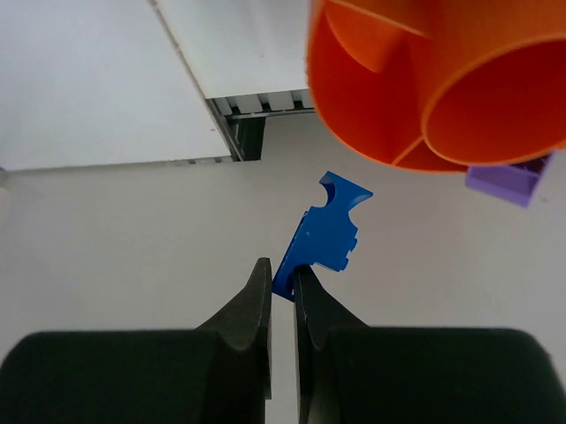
The estimated distance from the purple brick at (504, 181) to pixel (233, 283) is 210 mm.
The estimated distance from the blue brick at (325, 231) to the orange bowl at (379, 106) is 104 mm.
The estimated distance from pixel (472, 231) to pixel (152, 162) is 311 mm.
The estimated distance from pixel (494, 314) to pixel (363, 185) is 141 mm.
The estimated distance from pixel (354, 177) to pixel (250, 49) is 138 mm.
In this image, the depth of the orange bowl at (379, 106) is roughly 197 mm.
The z-distance from the camera to the blue brick at (325, 231) is 128 mm.
